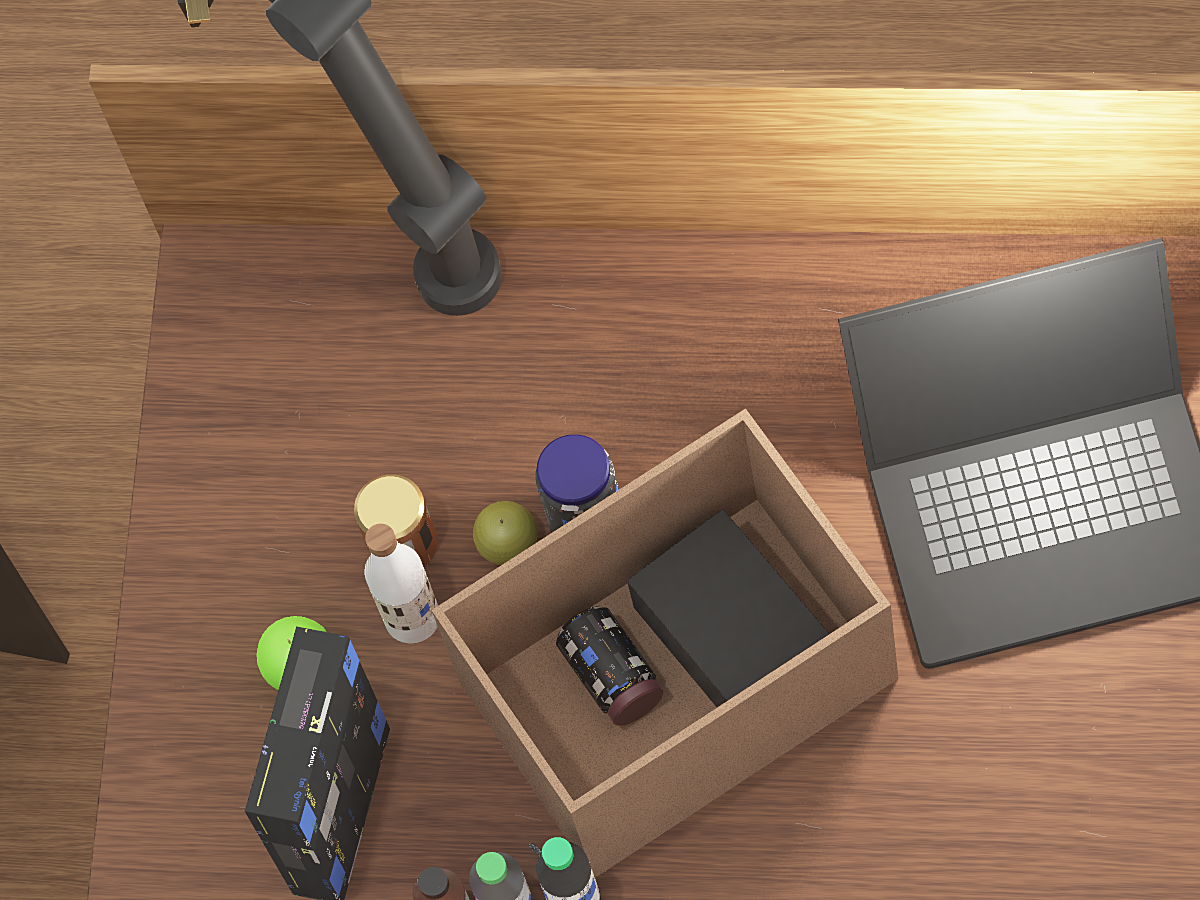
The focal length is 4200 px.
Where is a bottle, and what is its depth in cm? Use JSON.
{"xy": [498, 878], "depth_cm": 419.8}
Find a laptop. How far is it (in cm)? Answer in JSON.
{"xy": [1031, 452], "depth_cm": 444.1}
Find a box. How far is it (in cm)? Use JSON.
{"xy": [318, 765], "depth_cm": 411.9}
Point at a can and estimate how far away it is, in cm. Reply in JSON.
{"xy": [397, 513], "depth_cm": 438.0}
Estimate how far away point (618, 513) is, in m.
4.270
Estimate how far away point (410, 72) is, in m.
4.320
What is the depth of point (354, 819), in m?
4.317
